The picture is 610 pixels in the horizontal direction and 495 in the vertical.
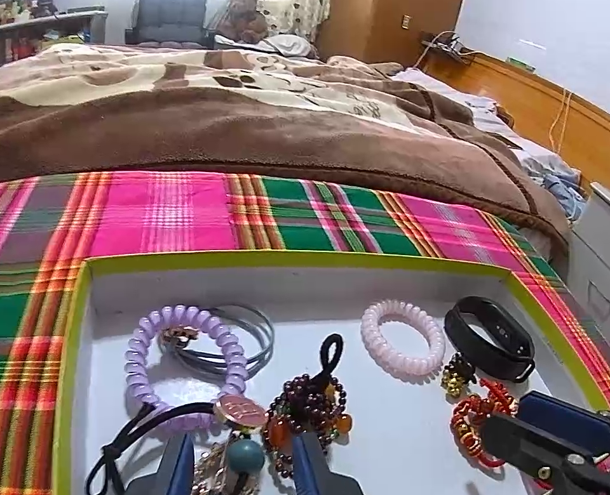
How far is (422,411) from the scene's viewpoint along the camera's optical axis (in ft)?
0.571

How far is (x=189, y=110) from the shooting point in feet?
2.222

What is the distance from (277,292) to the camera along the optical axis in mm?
206

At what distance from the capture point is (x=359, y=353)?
196mm

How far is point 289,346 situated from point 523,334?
158 millimetres

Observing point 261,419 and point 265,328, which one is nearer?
point 261,419

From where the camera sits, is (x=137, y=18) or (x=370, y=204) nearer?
(x=370, y=204)

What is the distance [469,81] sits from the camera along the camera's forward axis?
184.7 centimetres

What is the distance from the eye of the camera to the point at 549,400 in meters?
0.157

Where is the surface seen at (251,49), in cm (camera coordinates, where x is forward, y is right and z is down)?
(227.6, -28.1, -130.1)

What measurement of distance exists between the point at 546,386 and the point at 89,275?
28.4cm

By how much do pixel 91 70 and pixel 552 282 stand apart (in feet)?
3.461

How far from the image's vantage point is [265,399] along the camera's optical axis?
0.520 ft

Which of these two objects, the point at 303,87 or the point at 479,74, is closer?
the point at 303,87

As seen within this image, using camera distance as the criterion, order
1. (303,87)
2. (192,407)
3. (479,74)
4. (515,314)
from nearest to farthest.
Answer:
(192,407)
(515,314)
(303,87)
(479,74)

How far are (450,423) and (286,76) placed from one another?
106.3 centimetres

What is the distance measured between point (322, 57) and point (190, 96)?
2.138 meters

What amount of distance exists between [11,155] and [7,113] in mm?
144

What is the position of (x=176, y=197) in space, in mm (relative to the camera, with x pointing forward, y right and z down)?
(289, -97, -41)

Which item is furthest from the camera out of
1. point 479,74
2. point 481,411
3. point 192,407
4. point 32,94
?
point 479,74

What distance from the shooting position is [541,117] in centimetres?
142.1

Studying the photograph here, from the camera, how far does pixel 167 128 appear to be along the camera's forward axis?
1.979 ft

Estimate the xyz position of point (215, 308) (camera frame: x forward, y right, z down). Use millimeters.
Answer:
(194, -46, 31)
